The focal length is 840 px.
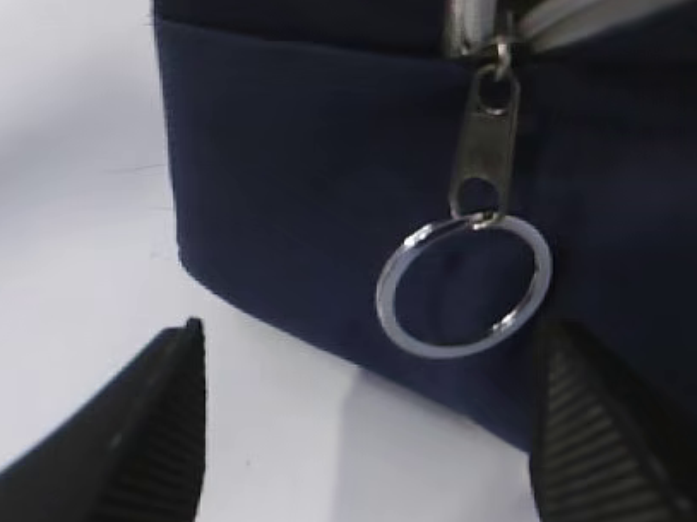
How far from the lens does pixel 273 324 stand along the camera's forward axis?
0.595 ft

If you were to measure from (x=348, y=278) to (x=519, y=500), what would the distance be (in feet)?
0.192

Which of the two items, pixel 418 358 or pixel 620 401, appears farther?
pixel 418 358

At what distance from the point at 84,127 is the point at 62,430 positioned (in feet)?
0.588

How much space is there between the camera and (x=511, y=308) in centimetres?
15.3

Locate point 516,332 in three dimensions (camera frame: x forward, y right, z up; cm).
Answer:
(15.6, 3.1, -1.3)

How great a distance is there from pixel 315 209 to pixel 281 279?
22 millimetres

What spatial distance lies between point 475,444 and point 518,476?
0.011 metres

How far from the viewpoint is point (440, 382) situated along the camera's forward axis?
170 mm

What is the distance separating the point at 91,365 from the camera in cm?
20.0

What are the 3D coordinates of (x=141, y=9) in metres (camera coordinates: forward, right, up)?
(0.293, -0.073, 0.089)

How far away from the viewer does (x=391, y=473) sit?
0.586 ft

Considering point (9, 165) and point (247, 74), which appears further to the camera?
point (9, 165)

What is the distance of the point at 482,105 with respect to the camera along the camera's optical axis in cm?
12.4

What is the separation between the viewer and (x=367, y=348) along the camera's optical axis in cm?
17.2

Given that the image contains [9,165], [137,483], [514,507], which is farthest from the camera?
[9,165]

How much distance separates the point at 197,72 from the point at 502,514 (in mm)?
106

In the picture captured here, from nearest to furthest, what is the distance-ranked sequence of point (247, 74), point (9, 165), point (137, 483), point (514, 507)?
point (137, 483) < point (247, 74) < point (514, 507) < point (9, 165)

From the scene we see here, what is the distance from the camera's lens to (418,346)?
15.5 centimetres

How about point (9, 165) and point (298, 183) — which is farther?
point (9, 165)

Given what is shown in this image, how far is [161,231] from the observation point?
8.80 inches

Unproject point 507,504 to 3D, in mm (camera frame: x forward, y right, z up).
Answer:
(174, 32, -49)

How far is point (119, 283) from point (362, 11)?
12.1 centimetres
